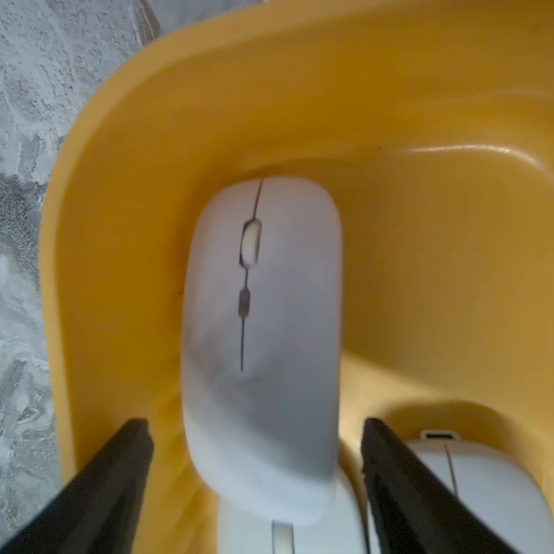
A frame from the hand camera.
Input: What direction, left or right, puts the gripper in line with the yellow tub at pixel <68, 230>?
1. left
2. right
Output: 1
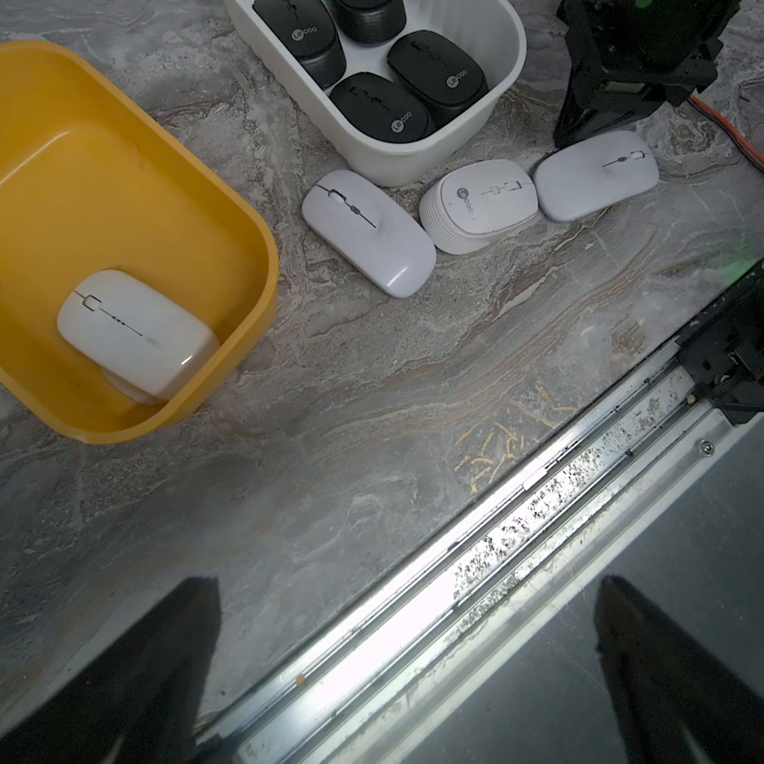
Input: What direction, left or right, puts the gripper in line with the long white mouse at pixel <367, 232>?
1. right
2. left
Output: 2
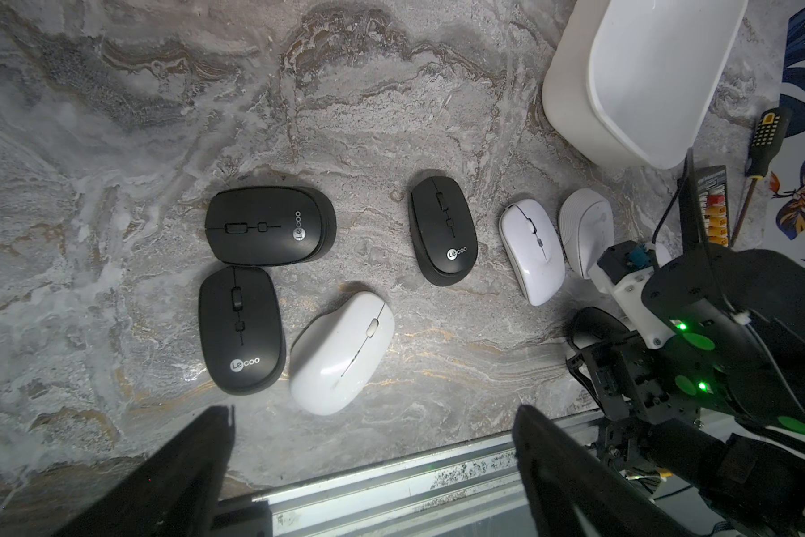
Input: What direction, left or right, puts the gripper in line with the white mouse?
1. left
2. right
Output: 1
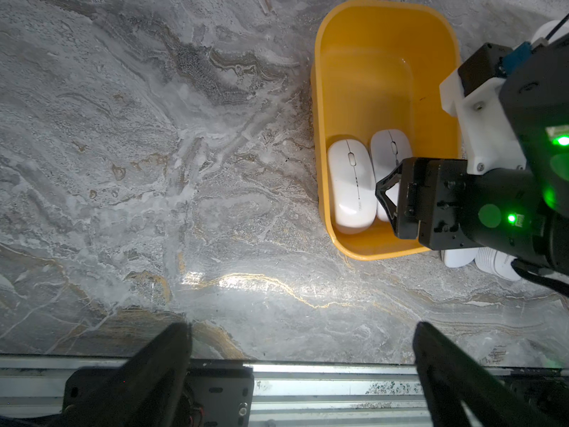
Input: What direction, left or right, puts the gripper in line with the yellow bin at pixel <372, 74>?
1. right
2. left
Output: 1
